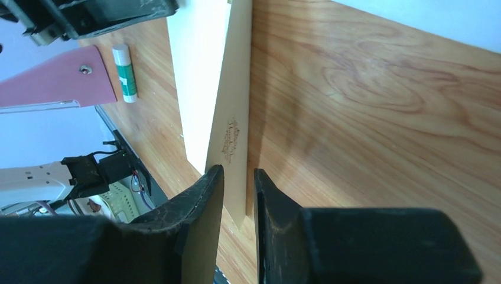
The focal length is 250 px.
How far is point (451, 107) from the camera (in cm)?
8.8
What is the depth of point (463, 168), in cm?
9.2
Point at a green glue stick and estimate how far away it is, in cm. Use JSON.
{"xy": [120, 48], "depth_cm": 32.6}
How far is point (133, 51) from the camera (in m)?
0.325
